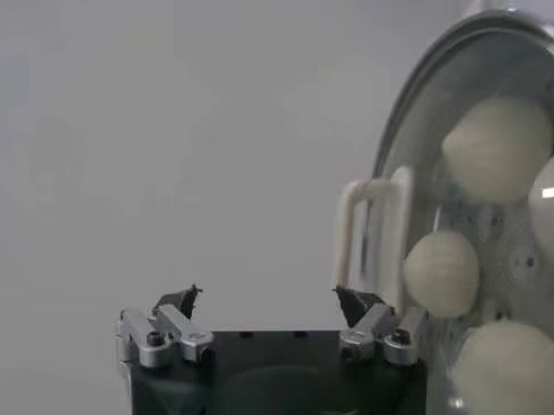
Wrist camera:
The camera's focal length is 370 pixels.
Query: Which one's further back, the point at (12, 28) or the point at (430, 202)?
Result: The point at (12, 28)
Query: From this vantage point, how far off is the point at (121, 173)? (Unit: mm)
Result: ~567 millimetres
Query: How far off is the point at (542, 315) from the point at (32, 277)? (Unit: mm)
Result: ~582 millimetres
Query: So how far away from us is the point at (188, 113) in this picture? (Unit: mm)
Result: ~626 millimetres
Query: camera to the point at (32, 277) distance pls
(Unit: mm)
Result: ~501 millimetres
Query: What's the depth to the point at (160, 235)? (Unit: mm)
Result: ~554 millimetres
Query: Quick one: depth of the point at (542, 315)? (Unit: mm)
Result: ~270 millimetres
